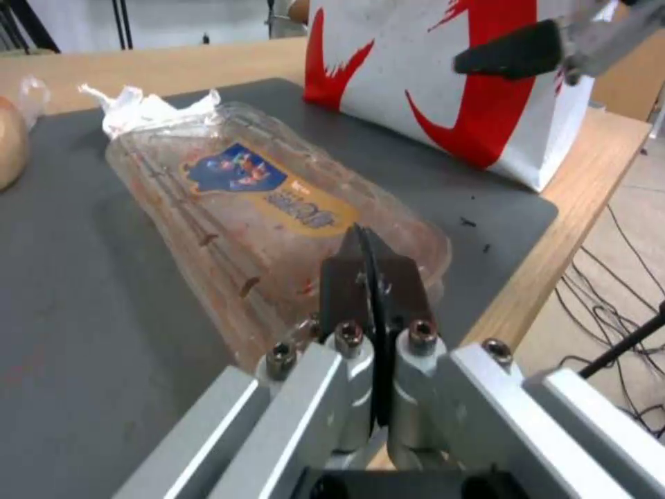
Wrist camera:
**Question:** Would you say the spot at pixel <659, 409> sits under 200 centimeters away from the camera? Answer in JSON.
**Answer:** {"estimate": true}

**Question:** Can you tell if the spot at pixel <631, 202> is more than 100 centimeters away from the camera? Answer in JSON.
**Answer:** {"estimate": true}

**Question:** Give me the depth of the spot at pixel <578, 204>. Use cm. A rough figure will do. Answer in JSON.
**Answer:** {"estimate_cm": 29}

